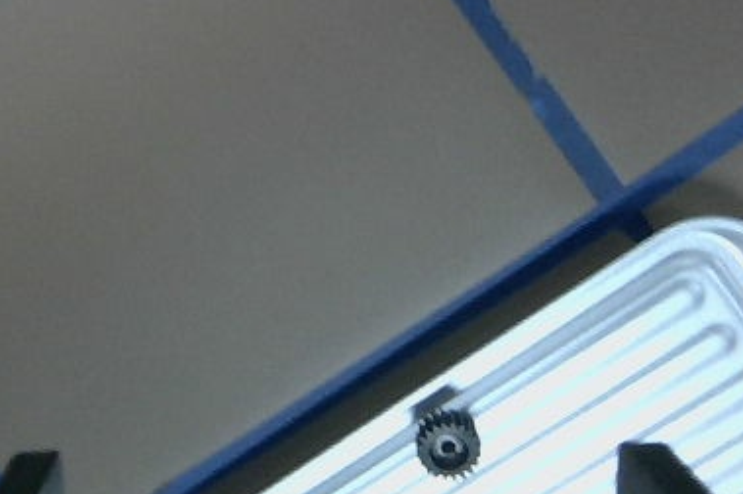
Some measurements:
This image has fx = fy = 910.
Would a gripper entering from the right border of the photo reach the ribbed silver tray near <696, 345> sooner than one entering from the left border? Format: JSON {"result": "yes"}
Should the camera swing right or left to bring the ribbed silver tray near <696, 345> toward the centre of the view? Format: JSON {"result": "right"}
